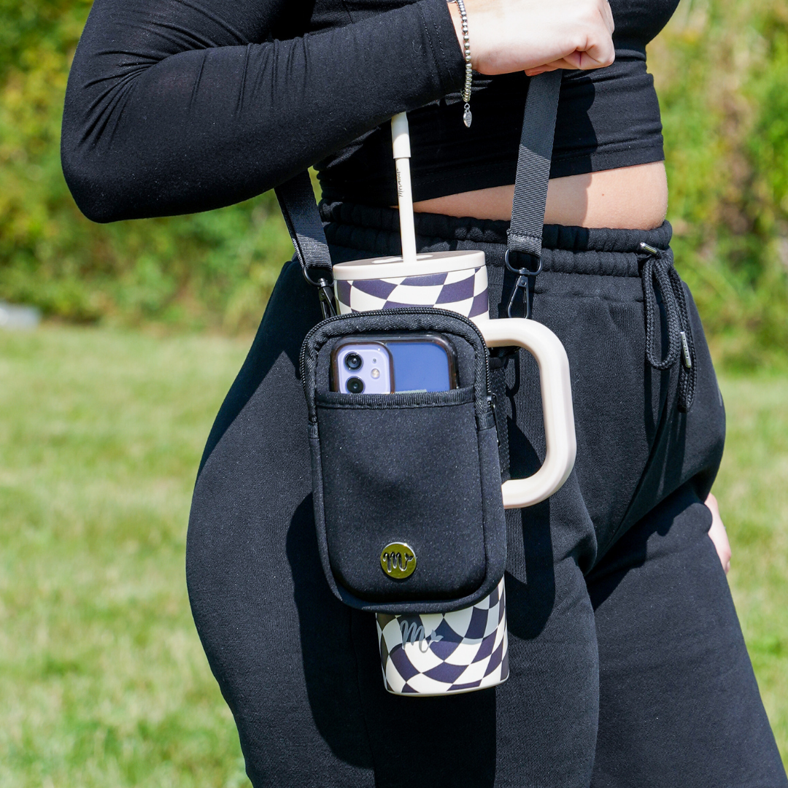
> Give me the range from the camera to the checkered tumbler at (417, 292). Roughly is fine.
Approximately 100 cm.
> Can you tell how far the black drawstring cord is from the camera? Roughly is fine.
Approximately 112 cm.
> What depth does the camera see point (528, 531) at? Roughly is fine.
Approximately 107 cm.
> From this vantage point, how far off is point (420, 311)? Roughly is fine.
Approximately 98 cm.
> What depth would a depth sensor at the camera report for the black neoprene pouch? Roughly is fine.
Approximately 97 cm.
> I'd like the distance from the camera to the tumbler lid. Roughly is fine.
Approximately 99 cm.
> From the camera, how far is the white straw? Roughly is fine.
Approximately 103 cm.
